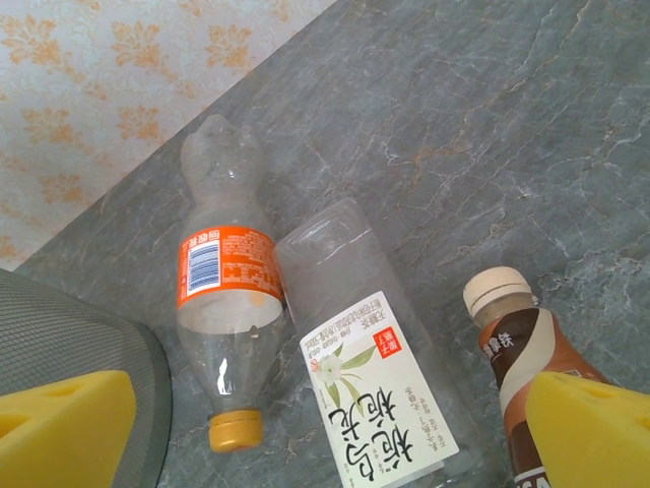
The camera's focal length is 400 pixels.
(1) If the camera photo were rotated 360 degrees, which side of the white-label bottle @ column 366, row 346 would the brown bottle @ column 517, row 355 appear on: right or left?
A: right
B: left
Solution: A
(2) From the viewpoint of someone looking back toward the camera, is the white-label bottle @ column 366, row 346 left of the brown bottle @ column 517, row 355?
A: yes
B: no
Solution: B
